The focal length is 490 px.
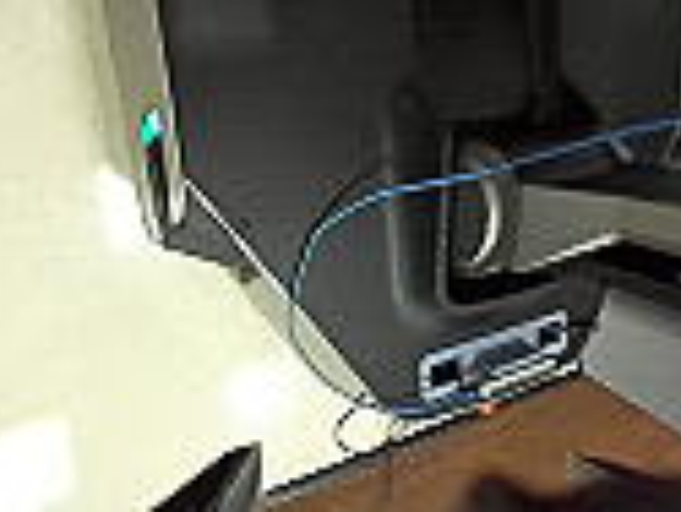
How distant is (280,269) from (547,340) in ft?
1.158

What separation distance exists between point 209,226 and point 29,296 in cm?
39.9

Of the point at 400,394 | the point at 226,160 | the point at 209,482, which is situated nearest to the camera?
the point at 209,482

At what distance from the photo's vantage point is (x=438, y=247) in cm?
47.5

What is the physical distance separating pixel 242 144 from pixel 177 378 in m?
0.495

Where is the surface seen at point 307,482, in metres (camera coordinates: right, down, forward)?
(-0.064, 0.440, 0.959)

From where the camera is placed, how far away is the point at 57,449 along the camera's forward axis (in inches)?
28.62

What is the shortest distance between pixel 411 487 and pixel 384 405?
682mm

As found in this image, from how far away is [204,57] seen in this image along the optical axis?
393mm

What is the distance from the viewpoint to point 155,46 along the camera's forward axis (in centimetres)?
38.1

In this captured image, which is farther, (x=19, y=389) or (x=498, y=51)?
(x=19, y=389)

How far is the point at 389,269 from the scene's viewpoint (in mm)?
476

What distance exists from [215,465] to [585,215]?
1.256ft

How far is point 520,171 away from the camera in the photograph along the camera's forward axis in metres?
0.463

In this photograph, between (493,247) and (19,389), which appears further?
(19,389)

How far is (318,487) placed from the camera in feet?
3.149

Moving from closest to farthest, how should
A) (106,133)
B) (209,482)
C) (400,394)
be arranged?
1. (209,482)
2. (400,394)
3. (106,133)

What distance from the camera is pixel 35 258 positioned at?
2.111ft

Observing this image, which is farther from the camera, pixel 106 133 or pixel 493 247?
pixel 106 133

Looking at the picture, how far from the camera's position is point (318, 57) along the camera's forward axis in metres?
0.427

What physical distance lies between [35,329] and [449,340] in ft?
1.819

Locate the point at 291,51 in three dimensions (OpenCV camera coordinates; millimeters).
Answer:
(-42, -173, 418)

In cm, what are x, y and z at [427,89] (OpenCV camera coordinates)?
(8.8, -16.9, 50.6)
